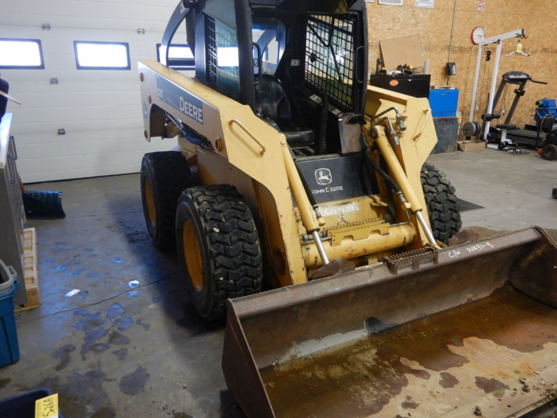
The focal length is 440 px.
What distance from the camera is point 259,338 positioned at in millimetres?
2106

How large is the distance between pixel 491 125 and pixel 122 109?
7.90 metres

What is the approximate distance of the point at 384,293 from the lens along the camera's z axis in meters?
2.43

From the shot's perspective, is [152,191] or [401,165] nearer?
[401,165]

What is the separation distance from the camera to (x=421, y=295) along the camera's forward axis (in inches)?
101

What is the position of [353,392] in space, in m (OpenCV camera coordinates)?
(0.35, 0.85, 2.05)

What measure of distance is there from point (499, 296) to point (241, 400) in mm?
1788

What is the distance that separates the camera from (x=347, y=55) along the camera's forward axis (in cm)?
324

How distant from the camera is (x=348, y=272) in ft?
7.19

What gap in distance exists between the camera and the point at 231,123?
2.50 meters

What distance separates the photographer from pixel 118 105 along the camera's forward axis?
659cm

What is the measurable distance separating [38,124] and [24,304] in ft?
12.7

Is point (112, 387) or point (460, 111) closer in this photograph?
point (112, 387)

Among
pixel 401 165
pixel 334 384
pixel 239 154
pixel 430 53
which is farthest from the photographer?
pixel 430 53

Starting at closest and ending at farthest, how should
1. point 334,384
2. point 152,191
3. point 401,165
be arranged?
1. point 334,384
2. point 401,165
3. point 152,191

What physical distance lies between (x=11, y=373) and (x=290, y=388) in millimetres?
1559

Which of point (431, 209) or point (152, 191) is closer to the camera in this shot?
point (431, 209)

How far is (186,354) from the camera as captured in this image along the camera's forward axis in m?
2.58

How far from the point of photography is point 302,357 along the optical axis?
7.37 ft

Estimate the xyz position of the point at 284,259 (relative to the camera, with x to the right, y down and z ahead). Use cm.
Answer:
(3, 29, 255)

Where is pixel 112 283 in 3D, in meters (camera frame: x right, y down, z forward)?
(-1.27, 0.57, 3.44)

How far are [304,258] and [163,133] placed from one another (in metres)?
2.40

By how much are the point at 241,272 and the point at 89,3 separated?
5248mm
